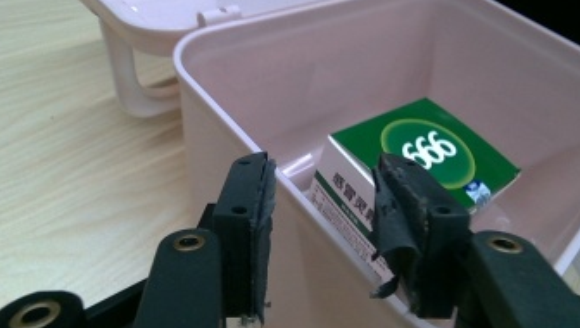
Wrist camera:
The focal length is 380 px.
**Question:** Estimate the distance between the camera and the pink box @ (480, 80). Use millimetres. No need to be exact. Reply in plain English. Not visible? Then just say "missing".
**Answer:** The scene depth at the pink box @ (480, 80) is 265mm.

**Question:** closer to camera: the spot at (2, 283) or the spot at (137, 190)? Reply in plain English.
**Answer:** Depth-wise, of the spot at (2, 283) and the spot at (137, 190), the nearer is the spot at (2, 283).

